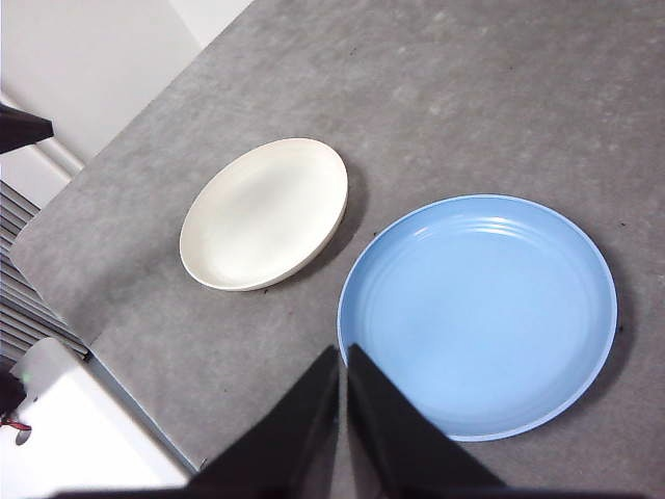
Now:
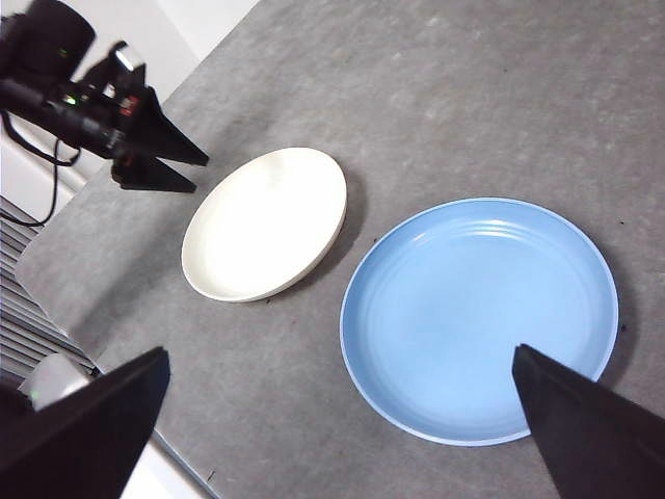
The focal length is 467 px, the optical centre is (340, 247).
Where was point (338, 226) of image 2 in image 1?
[338, 218]
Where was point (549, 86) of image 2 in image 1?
[554, 85]
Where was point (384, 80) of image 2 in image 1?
[389, 73]
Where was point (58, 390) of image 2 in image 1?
[50, 375]
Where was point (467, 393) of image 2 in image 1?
[462, 389]
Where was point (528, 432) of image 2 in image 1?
[523, 430]
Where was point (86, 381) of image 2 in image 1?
[78, 366]
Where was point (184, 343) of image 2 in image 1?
[179, 331]
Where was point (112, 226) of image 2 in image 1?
[110, 211]
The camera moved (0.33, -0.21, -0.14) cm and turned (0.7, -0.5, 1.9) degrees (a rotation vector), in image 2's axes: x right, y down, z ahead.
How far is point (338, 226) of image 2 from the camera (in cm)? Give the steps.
Match in image 1: (338, 218)
Lens distortion: small
Corrected for the turn = (338, 218) rotated by (-0.7, 0.5, -1.9) degrees = (341, 224)
Parallax in x = 341 − 338 = 3 px, too small to triangulate
Depth by eye ≈ 44.9 cm
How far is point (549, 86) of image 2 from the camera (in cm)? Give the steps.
Match in image 1: (554, 85)
Lens distortion: small
Corrected for the turn = (554, 85) rotated by (-0.7, 0.5, -1.9) degrees = (553, 84)
Parallax in x = 553 − 549 = 4 px, too small to triangulate
Depth by eye ≈ 46.7 cm
